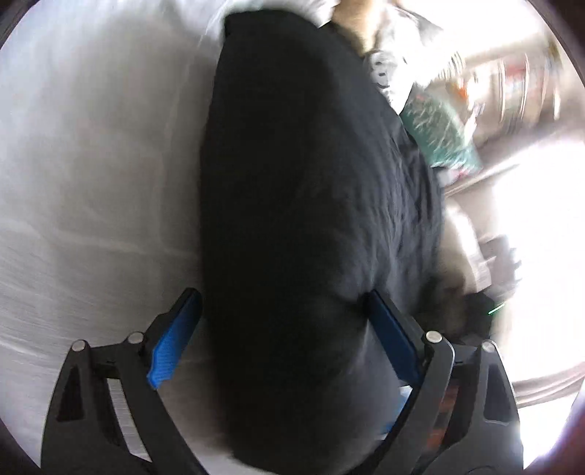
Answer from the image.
### Checking: how far is point (x=444, y=73) from my camera right now, in centimetres?
70.9

### camera to point (x=357, y=48) distance pls
I need it in centimetres.
43.4

### Can you tell how far point (x=392, y=65) is from the camera, in centimetres?
41.0

### Identify the one closer to the camera: point (x=387, y=315) or point (x=410, y=117).
point (x=387, y=315)

